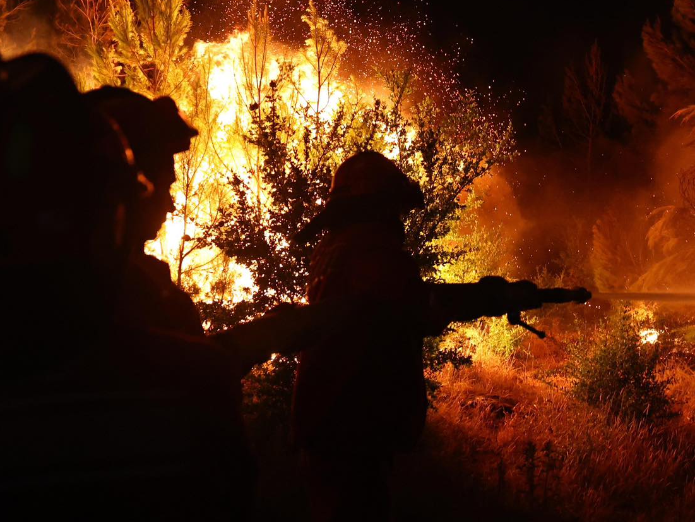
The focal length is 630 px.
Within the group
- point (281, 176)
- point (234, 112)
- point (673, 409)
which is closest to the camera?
point (281, 176)

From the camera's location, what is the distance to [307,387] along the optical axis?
262cm

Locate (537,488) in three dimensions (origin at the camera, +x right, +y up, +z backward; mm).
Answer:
(1592, -1914, -5336)

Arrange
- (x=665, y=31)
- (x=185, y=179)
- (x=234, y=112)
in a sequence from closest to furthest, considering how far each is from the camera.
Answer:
(x=185, y=179), (x=234, y=112), (x=665, y=31)

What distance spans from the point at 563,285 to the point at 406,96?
1198 cm

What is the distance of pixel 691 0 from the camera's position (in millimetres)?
15592

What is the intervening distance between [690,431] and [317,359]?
22.4 feet

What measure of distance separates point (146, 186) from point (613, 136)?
84.1 feet

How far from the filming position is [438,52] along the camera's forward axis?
28.9 metres

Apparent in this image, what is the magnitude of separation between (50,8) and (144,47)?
49.5ft

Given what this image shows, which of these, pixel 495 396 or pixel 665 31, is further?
pixel 665 31

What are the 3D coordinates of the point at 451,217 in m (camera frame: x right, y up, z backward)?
(0.99, 0.42, -6.10)

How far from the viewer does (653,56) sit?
16.6 meters

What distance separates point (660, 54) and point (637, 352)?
10671 mm

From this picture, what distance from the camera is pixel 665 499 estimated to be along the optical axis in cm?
539

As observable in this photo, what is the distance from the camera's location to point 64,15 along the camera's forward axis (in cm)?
1642

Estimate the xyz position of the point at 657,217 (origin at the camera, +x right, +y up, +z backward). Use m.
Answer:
(9.30, 1.31, -19.50)

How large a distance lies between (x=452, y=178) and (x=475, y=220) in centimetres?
825

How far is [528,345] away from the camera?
44.9 ft

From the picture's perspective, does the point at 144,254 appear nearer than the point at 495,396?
Yes

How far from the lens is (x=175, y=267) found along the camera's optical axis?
6.50m

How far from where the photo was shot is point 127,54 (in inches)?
252

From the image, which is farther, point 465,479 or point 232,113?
point 232,113
